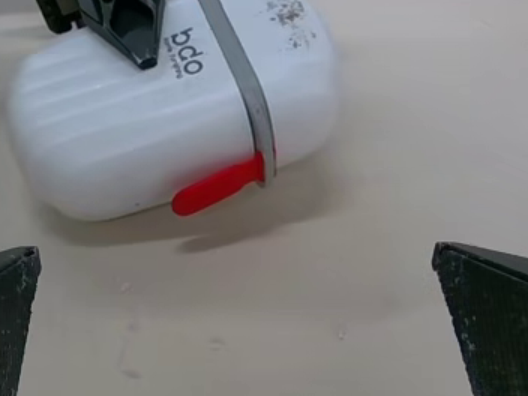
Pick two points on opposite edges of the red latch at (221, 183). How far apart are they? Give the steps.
True span ≈ 3.2 cm
Opposite edges: (172, 209), (263, 163)
Span in the image = sqrt((263 - 172)^2 + (209 - 163)^2) = 102 px
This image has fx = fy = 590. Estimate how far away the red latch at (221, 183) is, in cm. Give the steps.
Depth = focal length * true span / span in the image = 590 * 3.2 / 102 = 18.5 cm
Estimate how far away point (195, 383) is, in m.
0.149
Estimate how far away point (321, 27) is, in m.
0.195
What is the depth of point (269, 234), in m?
0.195
